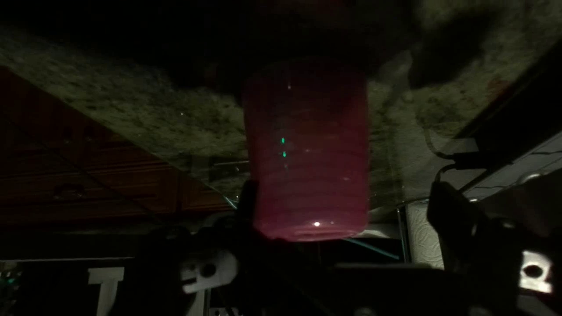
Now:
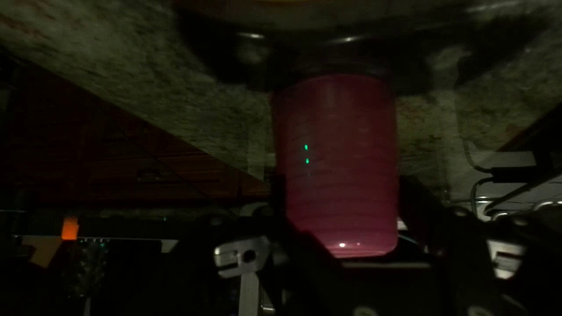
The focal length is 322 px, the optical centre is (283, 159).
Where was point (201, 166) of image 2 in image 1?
[133, 179]
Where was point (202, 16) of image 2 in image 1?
out of view
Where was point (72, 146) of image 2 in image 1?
out of view
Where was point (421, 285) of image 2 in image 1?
on the gripper
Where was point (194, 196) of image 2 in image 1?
[125, 214]
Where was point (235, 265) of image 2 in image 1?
on the gripper
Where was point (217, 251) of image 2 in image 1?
on the gripper
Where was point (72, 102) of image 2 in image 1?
out of view
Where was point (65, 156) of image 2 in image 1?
out of view
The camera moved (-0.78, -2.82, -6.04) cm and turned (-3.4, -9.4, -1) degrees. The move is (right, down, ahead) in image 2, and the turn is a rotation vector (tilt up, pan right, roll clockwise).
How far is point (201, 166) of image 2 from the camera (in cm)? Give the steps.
Same point in image 1: (133, 179)
Lens distortion: small
Corrected for the turn = (133, 179) rotated by (3.4, 9.4, 1) degrees = (193, 157)
Disparity in y = 157 − 166 = -9 px, too small to triangulate
Estimated depth ≈ 108.5 cm
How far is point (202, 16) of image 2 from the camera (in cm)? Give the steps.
Same point in image 1: out of view, so can't triangulate
Estimated depth ≈ 13.3 cm
